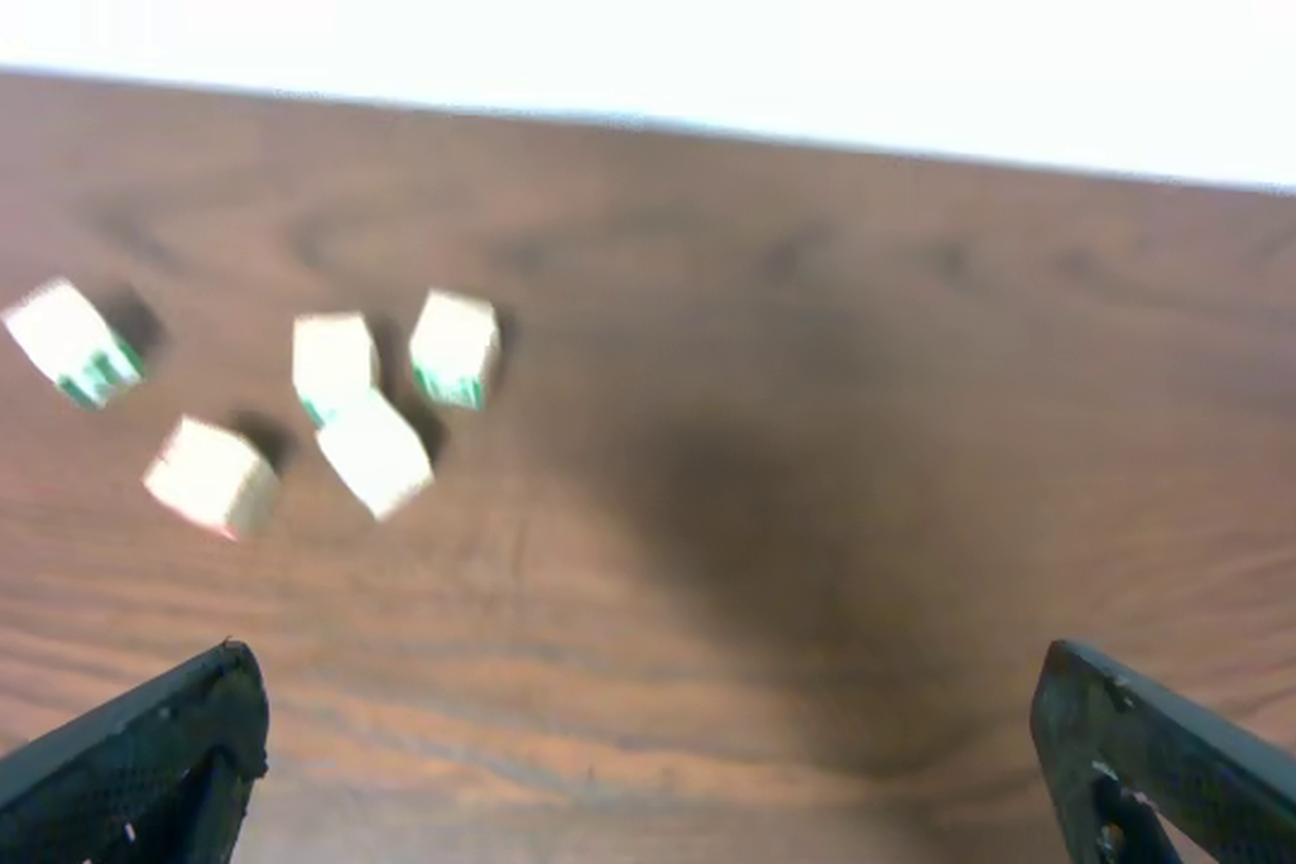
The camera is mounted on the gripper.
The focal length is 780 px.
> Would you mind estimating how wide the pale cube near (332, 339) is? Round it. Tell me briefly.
Something like 4 cm.
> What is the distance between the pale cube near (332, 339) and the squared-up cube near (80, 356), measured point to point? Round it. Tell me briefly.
~10 cm
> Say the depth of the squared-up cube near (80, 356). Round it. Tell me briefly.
33 cm from the camera.
